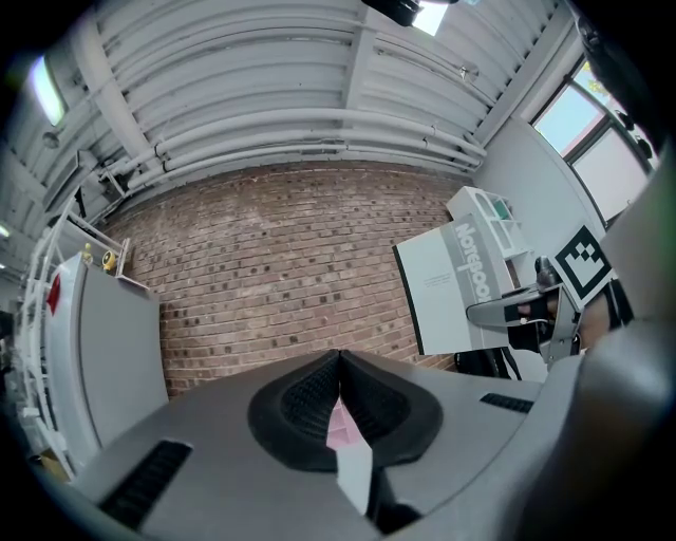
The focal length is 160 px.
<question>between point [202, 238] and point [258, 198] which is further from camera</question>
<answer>Point [258, 198]</answer>
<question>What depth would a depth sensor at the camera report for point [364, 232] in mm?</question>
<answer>1077 millimetres</answer>
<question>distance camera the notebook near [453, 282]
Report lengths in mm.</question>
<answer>205 millimetres</answer>
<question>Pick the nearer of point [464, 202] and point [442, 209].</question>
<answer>Point [464, 202]</answer>
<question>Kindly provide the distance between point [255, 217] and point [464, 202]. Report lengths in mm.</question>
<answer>1654 millimetres</answer>
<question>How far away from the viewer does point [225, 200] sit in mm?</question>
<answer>1008 millimetres</answer>
